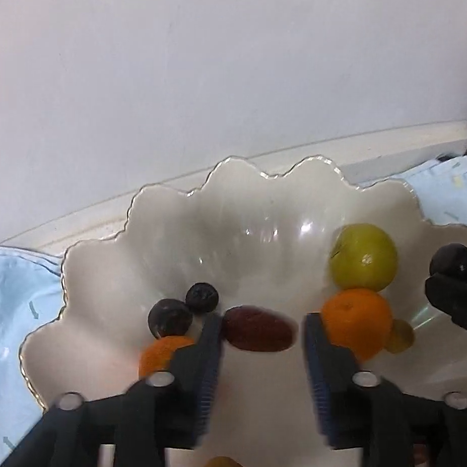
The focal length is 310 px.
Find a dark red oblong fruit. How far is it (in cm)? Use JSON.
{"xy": [248, 326], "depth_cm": 11.7}
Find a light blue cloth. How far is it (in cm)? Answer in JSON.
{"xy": [10, 287], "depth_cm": 16.7}
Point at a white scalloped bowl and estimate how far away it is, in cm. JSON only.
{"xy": [251, 233], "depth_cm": 22.0}
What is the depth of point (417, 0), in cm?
17.2
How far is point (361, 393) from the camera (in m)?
0.070
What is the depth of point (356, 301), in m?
0.172
